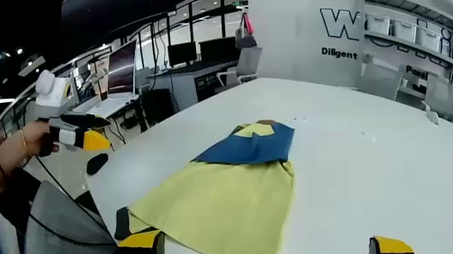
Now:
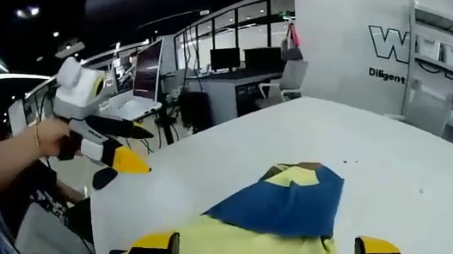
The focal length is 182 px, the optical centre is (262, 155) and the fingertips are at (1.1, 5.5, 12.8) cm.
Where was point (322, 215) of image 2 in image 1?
[279, 149]
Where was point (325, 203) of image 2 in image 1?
[280, 142]
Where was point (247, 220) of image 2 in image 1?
[225, 158]
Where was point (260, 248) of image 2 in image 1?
[236, 174]
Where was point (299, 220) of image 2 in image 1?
[262, 153]
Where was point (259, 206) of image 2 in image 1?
[232, 149]
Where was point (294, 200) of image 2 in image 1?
[257, 143]
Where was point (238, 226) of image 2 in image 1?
[219, 163]
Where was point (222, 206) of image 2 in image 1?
[205, 153]
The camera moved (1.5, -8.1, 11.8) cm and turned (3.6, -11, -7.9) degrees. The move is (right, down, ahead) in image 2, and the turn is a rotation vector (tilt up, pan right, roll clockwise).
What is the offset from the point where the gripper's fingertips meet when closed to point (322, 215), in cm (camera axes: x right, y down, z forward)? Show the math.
Same point in image 1: (279, 149)
Lens distortion: too large to triangulate
Depth by eye ≈ 28.7 cm
Right of the camera ≈ 10.3 cm
Down from the camera ≈ 10.4 cm
Offset = (right, down, depth) - fingertips = (10.3, 10.4, 28.7) - (1.1, 5.5, 12.8) = (9.2, 4.9, 15.9) cm
Between the fingers? no
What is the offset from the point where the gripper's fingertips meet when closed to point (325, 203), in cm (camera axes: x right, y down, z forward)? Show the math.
Same point in image 1: (280, 142)
Lens distortion: too large to triangulate
Depth by eye ≈ 31.6 cm
Right of the camera ≈ 11.7 cm
Down from the camera ≈ 9.1 cm
Offset = (right, down, depth) - fingertips = (11.7, 9.1, 31.6) - (1.1, 5.5, 12.8) = (10.6, 3.6, 18.8) cm
Between the fingers? no
